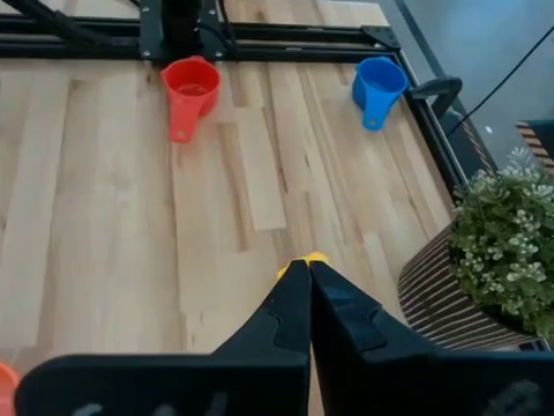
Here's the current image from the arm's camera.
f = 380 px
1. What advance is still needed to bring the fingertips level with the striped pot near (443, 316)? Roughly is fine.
Something like 22 centimetres.
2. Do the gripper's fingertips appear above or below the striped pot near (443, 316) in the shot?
The gripper's fingertips appear above the striped pot near (443, 316) in the shot.
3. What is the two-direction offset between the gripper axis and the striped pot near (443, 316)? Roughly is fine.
The in-plane displacement from the gripper axis to the striped pot near (443, 316) amounts to 16 centimetres right and 18 centimetres down.
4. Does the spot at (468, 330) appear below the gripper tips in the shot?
Yes.
